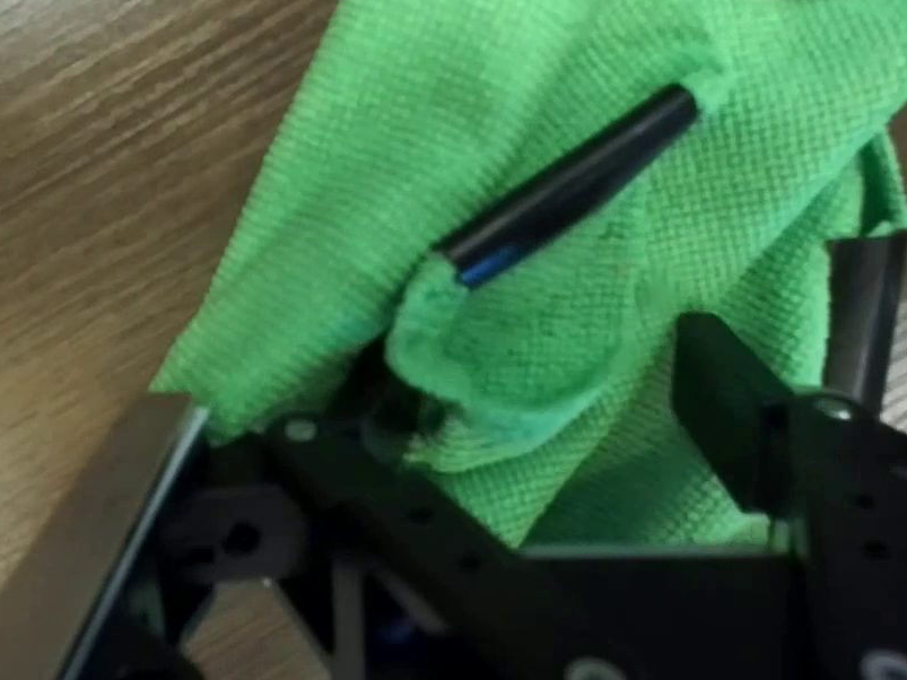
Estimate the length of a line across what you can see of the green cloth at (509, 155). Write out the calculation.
True size ≈ 10.4 cm
Edges: (311, 62), (829, 306)
Size in the image = √((829 - 311)² + (306 - 62)²) = 573 px
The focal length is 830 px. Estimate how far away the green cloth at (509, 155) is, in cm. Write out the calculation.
Depth = focal length × true size / size in the image = 830 × 10.4 / 573 = 15.1 cm
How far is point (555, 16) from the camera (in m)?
0.139
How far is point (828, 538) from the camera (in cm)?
8.9
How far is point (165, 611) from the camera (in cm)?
10.8
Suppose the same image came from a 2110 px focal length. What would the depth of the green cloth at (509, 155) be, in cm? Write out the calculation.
Depth = focal length × true size / size in the image = 2110 × 10.4 / 573 = 38.3 cm
